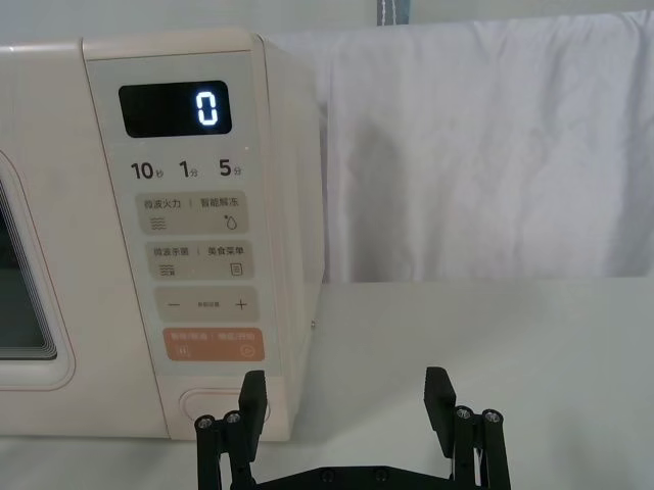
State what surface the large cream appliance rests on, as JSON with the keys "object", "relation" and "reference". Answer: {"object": "microwave", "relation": "on", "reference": "white tabletop"}
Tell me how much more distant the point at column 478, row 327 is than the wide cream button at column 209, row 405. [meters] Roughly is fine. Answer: 0.15 meters
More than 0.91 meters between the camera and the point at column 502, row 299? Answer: no
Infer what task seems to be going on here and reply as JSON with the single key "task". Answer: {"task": "operating the microwave, possibly pressing a button on its control panel"}
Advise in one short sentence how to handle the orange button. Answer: Press it gently with a closed fingertip, without pushing the appliance backwards.
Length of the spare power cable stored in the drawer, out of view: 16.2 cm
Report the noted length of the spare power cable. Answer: 16.2 cm
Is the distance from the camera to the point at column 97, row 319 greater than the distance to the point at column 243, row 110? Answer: yes
